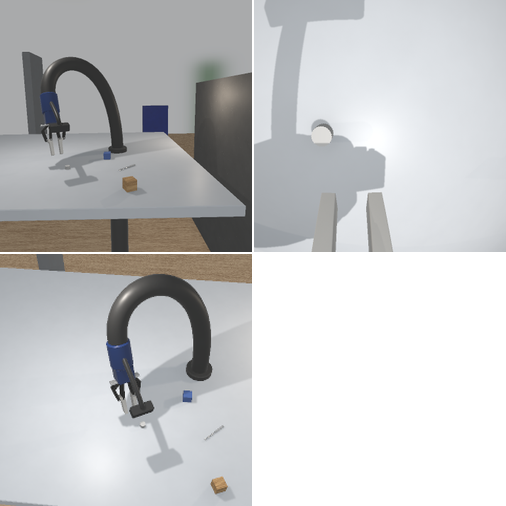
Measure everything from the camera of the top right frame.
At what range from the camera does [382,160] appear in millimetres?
162

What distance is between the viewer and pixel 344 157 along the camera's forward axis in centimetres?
15.5

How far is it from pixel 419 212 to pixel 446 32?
0.666 feet

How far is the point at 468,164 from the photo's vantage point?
7.07 inches

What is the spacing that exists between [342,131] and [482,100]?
0.156 meters

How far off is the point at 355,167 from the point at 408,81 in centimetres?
9.5

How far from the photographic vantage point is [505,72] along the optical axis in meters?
0.164

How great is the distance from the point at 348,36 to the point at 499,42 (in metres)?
0.180

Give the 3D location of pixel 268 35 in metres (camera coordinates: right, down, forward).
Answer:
(-0.101, -0.091, 0.119)

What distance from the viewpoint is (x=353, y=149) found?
155 mm

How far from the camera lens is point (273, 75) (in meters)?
0.128

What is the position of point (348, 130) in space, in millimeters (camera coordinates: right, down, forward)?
(-28, 4, 150)

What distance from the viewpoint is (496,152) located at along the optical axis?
0.185 meters

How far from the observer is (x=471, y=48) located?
0.498 ft

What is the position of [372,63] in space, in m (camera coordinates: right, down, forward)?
(-0.005, -0.055, 0.141)

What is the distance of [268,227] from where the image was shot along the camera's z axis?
16.1 centimetres

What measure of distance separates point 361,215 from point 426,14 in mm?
225
